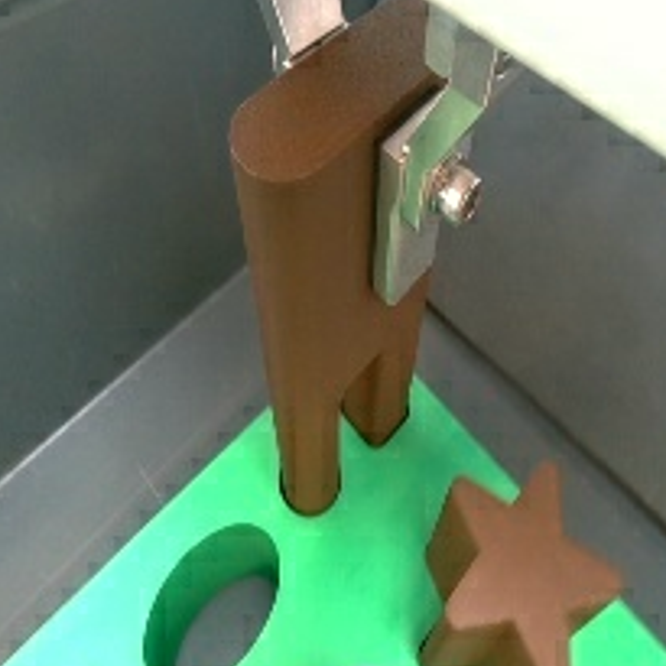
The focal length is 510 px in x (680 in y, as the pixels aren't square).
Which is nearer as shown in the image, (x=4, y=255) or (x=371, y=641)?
(x=371, y=641)

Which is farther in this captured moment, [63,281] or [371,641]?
[63,281]

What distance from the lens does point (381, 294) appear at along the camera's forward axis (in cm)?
14.5

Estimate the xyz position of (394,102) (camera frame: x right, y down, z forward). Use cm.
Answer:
(1.4, -3.9, 11.3)

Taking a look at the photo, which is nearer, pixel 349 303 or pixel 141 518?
pixel 349 303

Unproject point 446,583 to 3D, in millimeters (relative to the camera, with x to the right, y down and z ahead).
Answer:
(41, 68, 183)

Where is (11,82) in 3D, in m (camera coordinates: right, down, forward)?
(-0.138, -0.081, 0.217)

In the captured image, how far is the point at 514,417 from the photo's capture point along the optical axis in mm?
289

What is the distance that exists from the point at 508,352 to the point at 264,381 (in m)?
0.143

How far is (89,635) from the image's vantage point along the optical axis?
185mm

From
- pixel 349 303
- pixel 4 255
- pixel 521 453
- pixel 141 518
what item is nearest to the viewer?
pixel 349 303

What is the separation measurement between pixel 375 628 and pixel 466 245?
18.4cm

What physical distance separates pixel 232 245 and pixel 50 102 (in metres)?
0.121

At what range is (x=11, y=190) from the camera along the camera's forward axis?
229 millimetres

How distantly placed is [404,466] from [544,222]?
14.2cm

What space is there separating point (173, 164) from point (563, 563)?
0.779 feet

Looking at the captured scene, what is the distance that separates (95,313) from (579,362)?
0.265 meters

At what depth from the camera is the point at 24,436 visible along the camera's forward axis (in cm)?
26.6

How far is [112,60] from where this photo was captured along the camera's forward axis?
9.51 inches

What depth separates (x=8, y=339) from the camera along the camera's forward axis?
247mm

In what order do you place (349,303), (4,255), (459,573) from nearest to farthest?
1. (349,303)
2. (459,573)
3. (4,255)

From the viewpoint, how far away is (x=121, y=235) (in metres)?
0.272

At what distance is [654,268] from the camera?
0.256m
